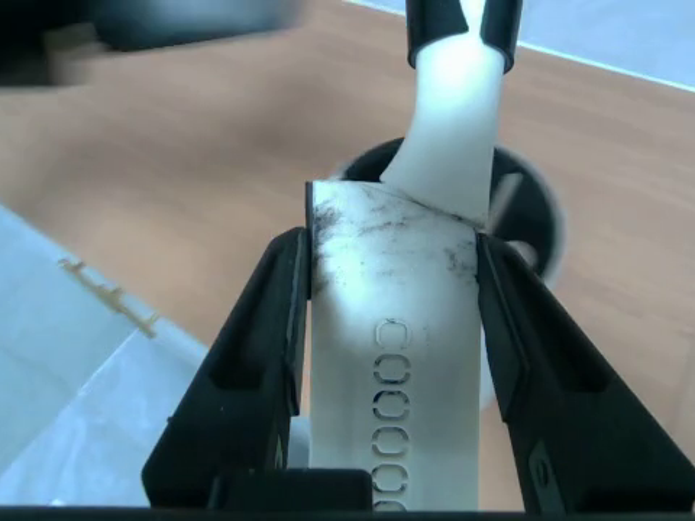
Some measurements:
Depth reading at the point at (x=338, y=269), in meters? -> 0.135
Depth comparison between the point at (x=443, y=161) and the point at (x=604, y=168): which is farther? -> point at (x=604, y=168)
Give me the depth of the point at (x=22, y=178). Use meters. -> 0.677
how far between the point at (x=338, y=269) and the point at (x=217, y=145)
Use meters. -> 0.580
